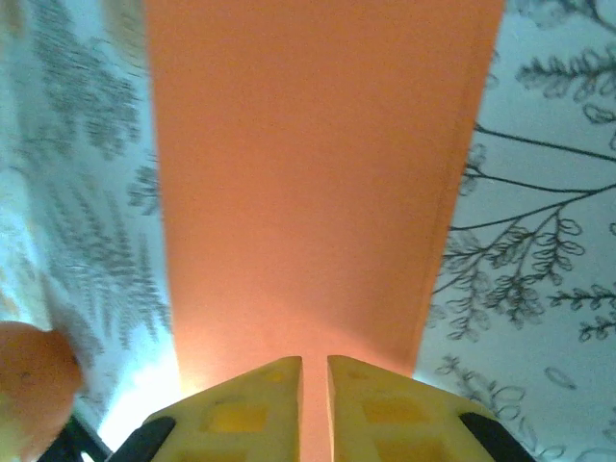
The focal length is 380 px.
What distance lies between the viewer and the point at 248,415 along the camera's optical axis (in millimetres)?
72

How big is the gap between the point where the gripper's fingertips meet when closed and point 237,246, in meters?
0.050

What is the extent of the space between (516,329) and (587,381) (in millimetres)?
15

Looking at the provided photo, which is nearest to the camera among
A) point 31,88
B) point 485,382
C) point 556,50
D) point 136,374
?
point 556,50

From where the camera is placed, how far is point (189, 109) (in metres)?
0.118

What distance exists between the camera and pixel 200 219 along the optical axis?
5.19 inches

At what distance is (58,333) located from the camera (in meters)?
0.303

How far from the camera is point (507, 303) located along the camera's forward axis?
0.249 ft

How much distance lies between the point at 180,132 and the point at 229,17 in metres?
0.042

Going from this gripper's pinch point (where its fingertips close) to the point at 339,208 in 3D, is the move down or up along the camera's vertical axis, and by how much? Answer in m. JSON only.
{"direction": "up", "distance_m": 0.041}

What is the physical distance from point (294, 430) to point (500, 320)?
0.156 feet

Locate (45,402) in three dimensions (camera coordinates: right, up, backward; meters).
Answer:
(-0.190, -0.123, -0.267)

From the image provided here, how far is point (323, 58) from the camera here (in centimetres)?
8.4

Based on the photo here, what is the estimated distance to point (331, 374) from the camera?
0.080 metres

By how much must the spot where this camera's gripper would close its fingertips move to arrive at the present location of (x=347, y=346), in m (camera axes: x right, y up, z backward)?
(0.009, 0.003, -0.013)

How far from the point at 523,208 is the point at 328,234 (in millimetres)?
46

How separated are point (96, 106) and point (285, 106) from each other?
10.4 centimetres

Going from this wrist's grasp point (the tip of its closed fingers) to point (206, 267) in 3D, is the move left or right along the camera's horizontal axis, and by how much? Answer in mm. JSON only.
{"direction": "left", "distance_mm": 40}

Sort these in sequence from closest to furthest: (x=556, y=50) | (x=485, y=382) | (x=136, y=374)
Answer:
(x=556, y=50), (x=485, y=382), (x=136, y=374)

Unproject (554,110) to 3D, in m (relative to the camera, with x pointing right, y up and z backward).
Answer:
(0.040, 0.020, -0.061)

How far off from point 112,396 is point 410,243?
10.65 inches

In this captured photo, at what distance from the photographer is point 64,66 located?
16.1cm

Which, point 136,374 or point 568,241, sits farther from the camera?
point 136,374

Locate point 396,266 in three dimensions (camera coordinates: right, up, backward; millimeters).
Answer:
(20, -8, -89)

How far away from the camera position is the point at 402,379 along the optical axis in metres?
0.076

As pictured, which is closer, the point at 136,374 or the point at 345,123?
the point at 345,123

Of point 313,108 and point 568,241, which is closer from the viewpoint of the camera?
point 568,241
